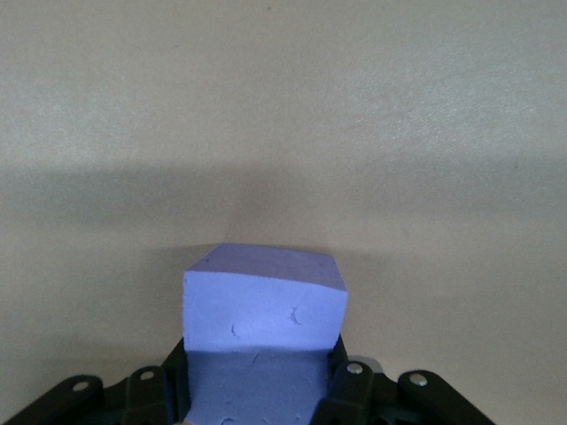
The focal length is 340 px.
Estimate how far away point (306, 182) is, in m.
0.17
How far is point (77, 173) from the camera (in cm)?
17.3
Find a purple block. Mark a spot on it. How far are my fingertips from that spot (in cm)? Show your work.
Where the fingertips would meet: at (263, 338), depth ≈ 16.4 cm
Purple block: at (264, 307), depth ≈ 12.0 cm
Forward = object depth - fingertip depth = 12.0 - 16.4 = -4.4 cm
Right of the fingertips ≈ 0.3 cm
Down from the fingertips ≈ -2.7 cm
Total distance = √(forward² + right² + down²) = √((-4.4)² + 0.3² + (-2.7)²) = 5.2 cm
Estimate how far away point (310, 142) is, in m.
0.17
